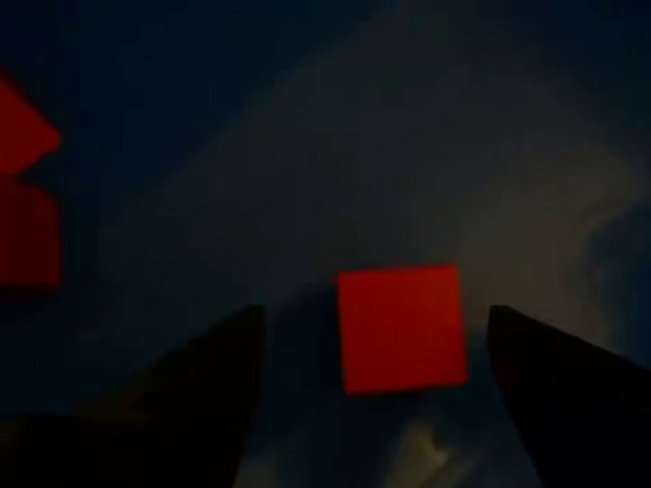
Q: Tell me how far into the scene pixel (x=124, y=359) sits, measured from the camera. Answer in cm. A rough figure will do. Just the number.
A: 13
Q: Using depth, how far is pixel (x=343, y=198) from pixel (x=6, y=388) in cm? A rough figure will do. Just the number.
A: 11
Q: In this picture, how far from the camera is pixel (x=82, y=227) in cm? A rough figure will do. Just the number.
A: 14
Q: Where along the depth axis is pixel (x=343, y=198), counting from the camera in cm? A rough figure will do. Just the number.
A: 14
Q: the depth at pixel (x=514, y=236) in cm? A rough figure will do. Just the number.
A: 14
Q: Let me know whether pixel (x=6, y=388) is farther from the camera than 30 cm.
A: no
